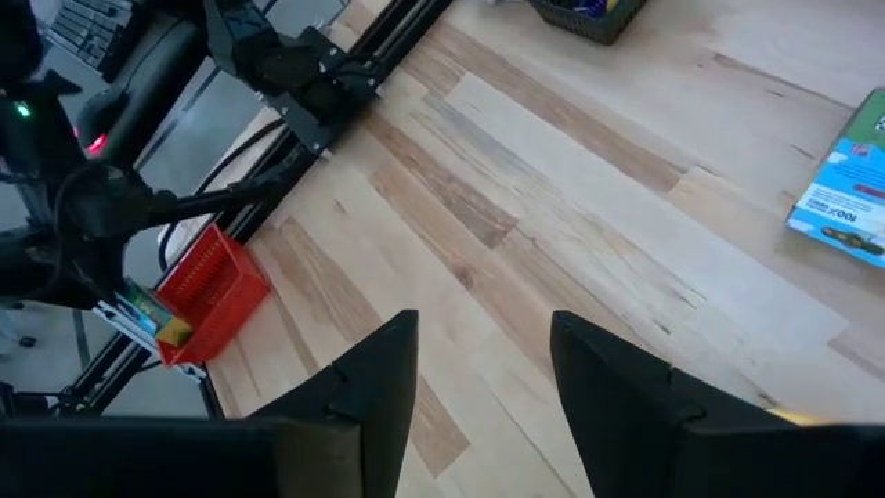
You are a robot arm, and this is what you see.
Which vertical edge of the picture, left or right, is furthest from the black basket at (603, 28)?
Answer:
Left.
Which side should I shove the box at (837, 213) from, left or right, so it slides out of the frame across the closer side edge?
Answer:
Left.
